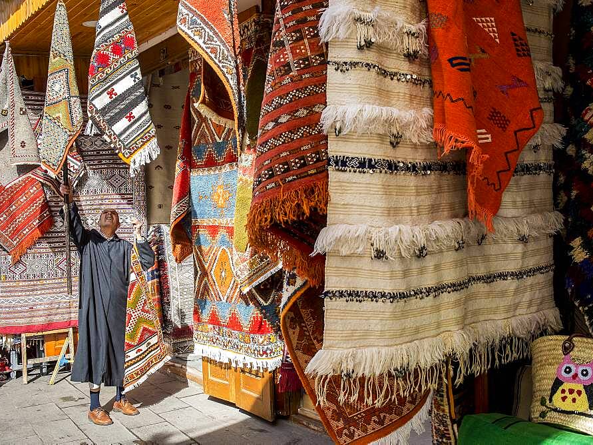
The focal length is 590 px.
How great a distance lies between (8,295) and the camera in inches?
239

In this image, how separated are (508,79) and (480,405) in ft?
3.71

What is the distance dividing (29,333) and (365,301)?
5.66 m

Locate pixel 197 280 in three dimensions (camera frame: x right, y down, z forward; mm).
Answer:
(-766, 453, 4585)

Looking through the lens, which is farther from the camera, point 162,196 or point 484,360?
point 162,196

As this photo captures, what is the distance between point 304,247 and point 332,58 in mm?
484

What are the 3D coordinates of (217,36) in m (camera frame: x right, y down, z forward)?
(-0.28, -0.65, 2.07)

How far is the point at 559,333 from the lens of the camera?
2091 mm

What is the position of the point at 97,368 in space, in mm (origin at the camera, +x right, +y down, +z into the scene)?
(-1647, 1204, 4880)

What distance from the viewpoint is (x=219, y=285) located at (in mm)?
4335

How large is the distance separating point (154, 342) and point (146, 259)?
0.82 m

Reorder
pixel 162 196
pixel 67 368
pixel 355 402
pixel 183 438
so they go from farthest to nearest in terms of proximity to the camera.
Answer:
1. pixel 67 368
2. pixel 162 196
3. pixel 183 438
4. pixel 355 402

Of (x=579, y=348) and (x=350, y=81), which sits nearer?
(x=350, y=81)

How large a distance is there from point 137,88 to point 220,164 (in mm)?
1303

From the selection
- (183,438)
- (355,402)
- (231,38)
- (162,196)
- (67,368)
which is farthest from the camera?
(67,368)

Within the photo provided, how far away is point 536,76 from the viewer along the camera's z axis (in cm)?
188

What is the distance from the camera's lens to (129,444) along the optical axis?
4.27 metres

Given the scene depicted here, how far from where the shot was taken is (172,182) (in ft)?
18.0

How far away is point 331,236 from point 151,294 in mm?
4315

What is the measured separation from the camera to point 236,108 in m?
2.12

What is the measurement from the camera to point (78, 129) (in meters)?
3.48

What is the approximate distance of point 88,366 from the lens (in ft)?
16.2

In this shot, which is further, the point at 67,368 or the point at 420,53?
the point at 67,368
